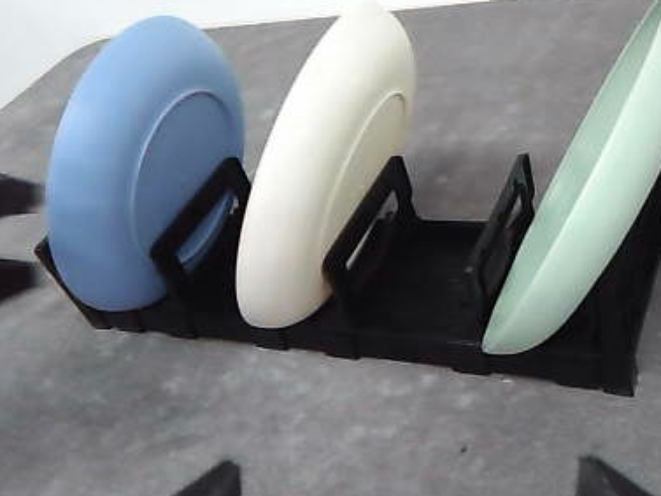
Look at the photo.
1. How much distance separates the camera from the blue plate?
approximately 47.4 centimeters
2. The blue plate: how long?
approximately 18.1 centimeters
